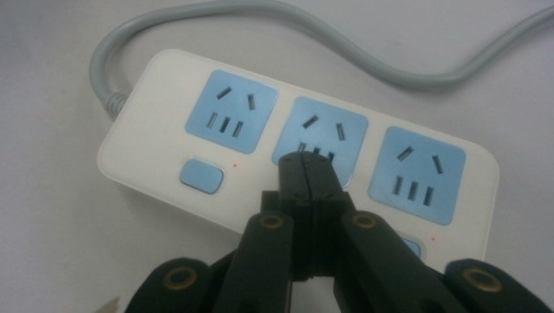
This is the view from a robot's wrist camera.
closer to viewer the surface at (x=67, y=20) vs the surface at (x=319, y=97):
The surface at (x=319, y=97)
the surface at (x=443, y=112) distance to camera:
15.5 cm
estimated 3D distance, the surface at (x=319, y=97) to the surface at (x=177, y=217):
9.3 cm
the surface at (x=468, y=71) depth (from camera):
15.2 cm
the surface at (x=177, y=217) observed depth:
14.6 cm
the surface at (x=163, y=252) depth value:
14.1 cm
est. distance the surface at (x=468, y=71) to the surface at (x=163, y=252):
18.6 cm
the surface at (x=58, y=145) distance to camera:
16.0 cm
